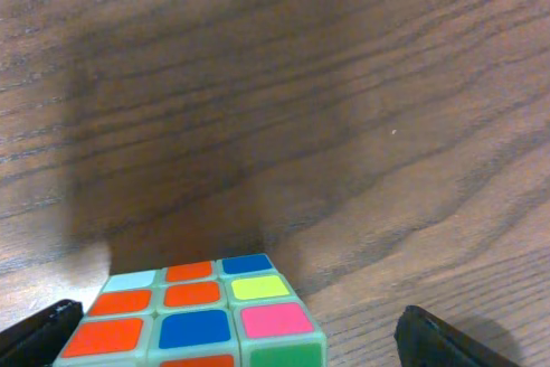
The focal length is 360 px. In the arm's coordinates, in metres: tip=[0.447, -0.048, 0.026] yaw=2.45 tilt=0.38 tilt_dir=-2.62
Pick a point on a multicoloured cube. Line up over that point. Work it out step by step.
Multicoloured cube: pixel (199, 333)
Going straight down, the gripper lands at: (236, 333)
Offset right in the image ≈ -0.011 m
Offset up in the image ≈ 0.008 m
Image right, in the arm's axes = (cos(yaw), sin(yaw)) = (cos(2.45), sin(2.45)) = (-0.770, 0.638)
Image up, in the arm's axes = (-sin(yaw), cos(yaw)) = (-0.638, -0.770)
Move = offset right * image right + offset up * image up = -0.011 * (-0.770, 0.638) + 0.008 * (-0.638, -0.770) = (0.003, -0.013) m
Goal = tip + move = (0.447, -0.048) + (0.003, -0.013) = (0.450, -0.061) m
Length of the move = sqrt(0.003^2 + (-0.013)^2) = 0.013 m
Lined up before moving (within 0.02 m)? 0.013 < 0.02, so yes
